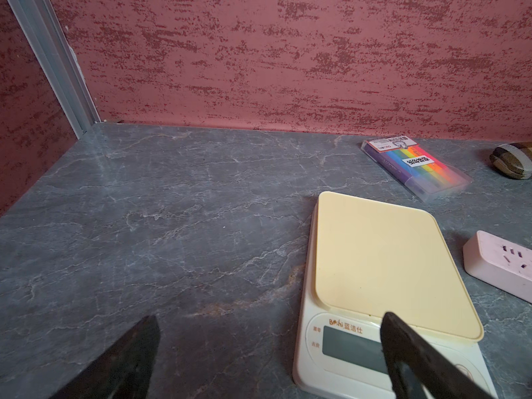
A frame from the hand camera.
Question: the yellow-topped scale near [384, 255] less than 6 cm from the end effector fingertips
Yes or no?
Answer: no

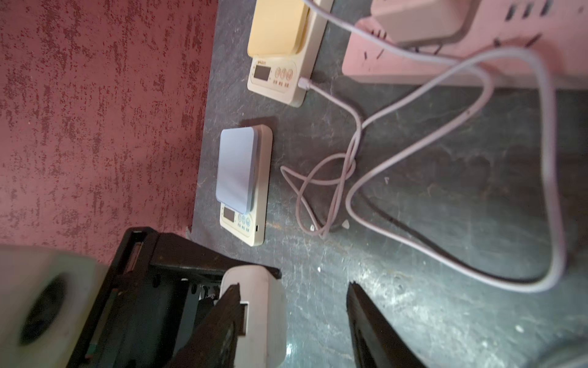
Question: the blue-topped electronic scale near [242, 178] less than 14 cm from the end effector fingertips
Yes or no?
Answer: no

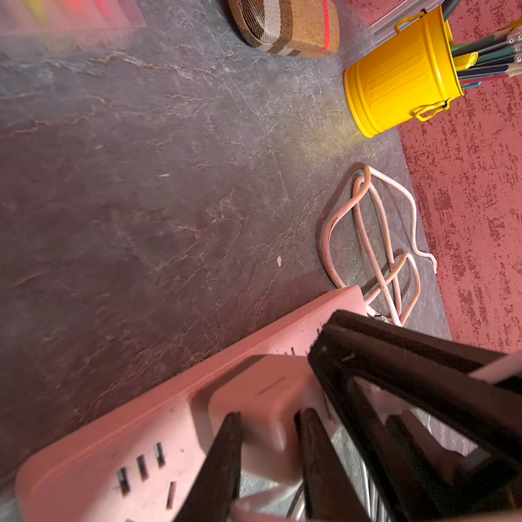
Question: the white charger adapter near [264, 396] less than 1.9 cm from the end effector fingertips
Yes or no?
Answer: yes

